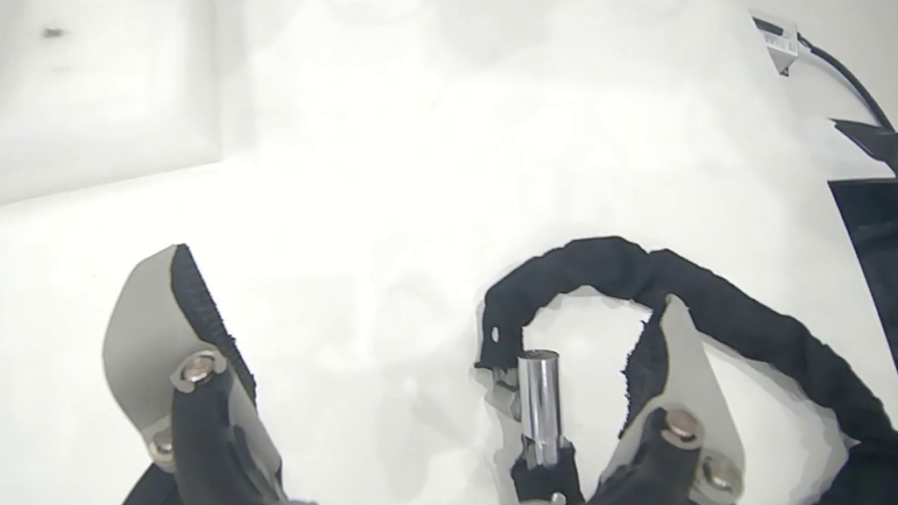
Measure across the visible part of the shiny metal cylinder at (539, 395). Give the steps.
Real size ~ 4.9 cm
Edge pixels: (538, 350), (542, 464)
Size in pixels = sqrt((542 - 538)**2 + (464 - 350)**2) = 114 px
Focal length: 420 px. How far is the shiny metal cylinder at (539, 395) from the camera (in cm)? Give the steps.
Depth = focal length * real size / size in pixels = 420 * 4.9 / 114 = 18.1 cm
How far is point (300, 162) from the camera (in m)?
0.258
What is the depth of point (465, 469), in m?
0.202
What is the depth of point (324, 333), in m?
0.223
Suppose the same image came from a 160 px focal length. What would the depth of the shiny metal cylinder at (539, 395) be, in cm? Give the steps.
Depth = focal length * real size / size in pixels = 160 * 4.9 / 114 = 6.9 cm
